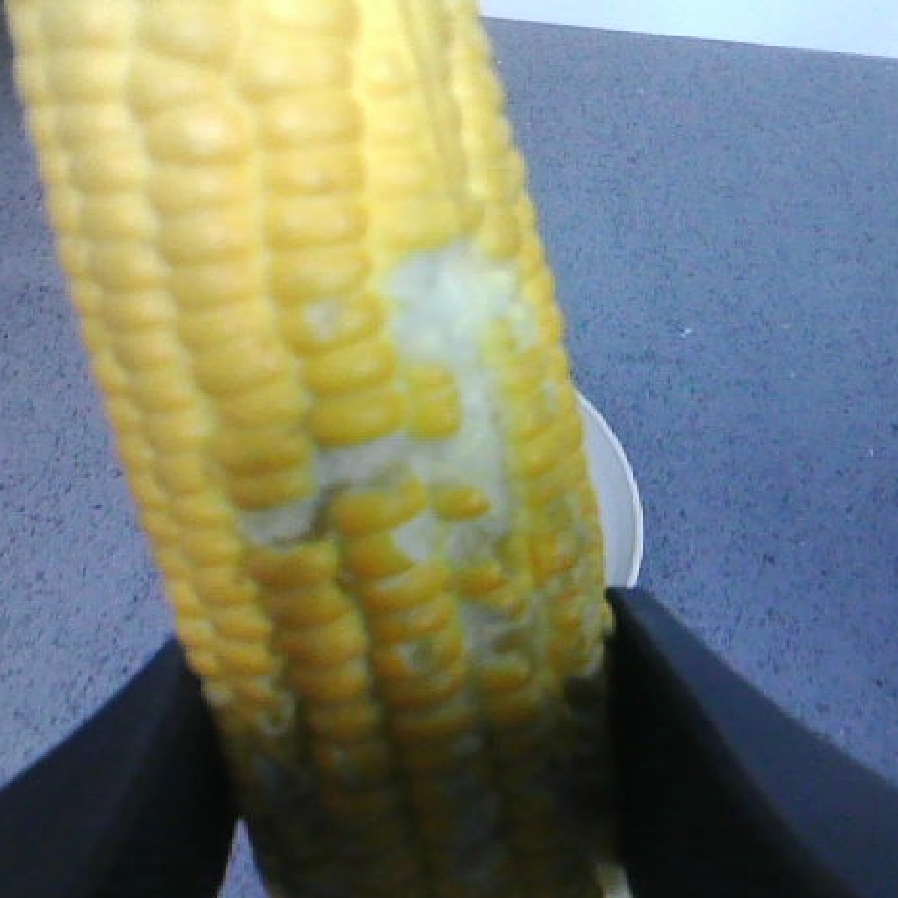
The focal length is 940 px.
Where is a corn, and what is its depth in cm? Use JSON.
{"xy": [294, 219], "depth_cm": 7.5}
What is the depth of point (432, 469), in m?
0.083
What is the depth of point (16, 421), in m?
0.470
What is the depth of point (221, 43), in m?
0.072
